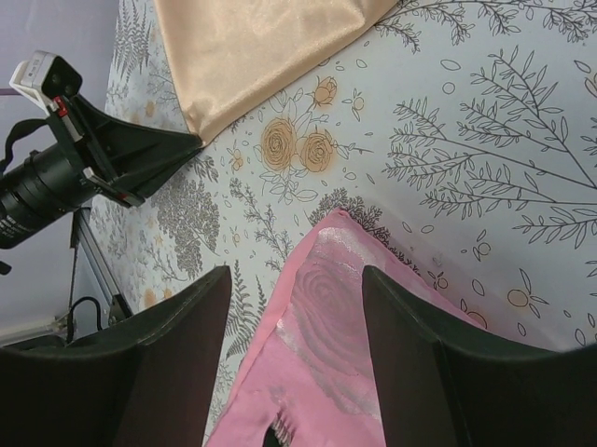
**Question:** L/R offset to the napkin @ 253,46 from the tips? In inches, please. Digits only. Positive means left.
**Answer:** 1.4

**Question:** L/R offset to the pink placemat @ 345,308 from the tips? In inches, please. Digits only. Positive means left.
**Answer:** -1.1

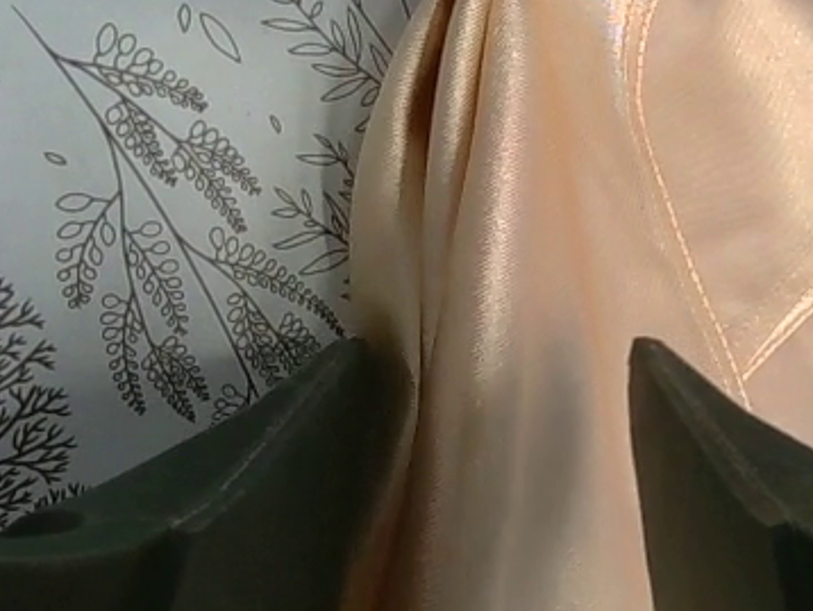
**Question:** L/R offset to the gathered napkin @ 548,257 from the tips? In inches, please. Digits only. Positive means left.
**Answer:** -0.4

